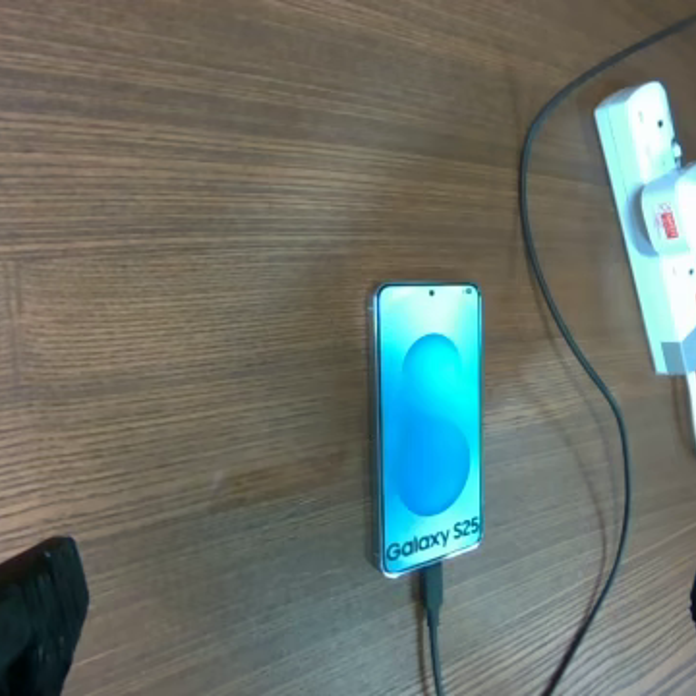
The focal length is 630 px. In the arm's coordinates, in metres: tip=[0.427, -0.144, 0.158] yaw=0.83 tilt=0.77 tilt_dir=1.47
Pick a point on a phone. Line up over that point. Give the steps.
Phone: pixel (424, 312)
Going straight down, the gripper lands at: (105, 426)
Gap right in the picture ≈ 0.149 m
Gap up in the picture ≈ 0.046 m
Picture right, in the arm's axes = (cos(yaw), sin(yaw)) = (cos(0.83), sin(0.83)) = (0.675, 0.738)
Picture up, in the arm's axes = (-sin(yaw), cos(yaw)) = (-0.738, 0.675)
Move = gap right · picture right + gap up · picture up = 0.149 · (0.675, 0.738) + 0.046 · (-0.738, 0.675) = (0.067, 0.141) m
New position = tip + move = (0.427, -0.144) + (0.067, 0.141) = (0.494, -0.003) m
Length of the move = √(0.067² + 0.141²) = 0.156 m
Lined up already (within 0.02 m)? 0.156 ≥ 0.02, so no
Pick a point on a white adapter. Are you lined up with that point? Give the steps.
White adapter: pixel (673, 209)
Going straight down, the gripper lands at: (105, 426)
Gap right in the picture ≈ 0.318 m
Gap up in the picture ≈ 0.115 m
Picture right, in the arm's axes = (cos(yaw), sin(yaw)) = (cos(0.83), sin(0.83)) = (0.675, 0.738)
Picture up, in the arm's axes = (-sin(yaw), cos(yaw)) = (-0.738, 0.675)
Move = gap right · picture right + gap up · picture up = 0.318 · (0.675, 0.738) + 0.115 · (-0.738, 0.675) = (0.130, 0.312) m
New position = tip + move = (0.427, -0.144) + (0.130, 0.312) = (0.557, 0.168) m
Length of the move = √(0.130² + 0.312²) = 0.338 m
Lined up (within 0.02 m)? 0.338 ≥ 0.02, so no
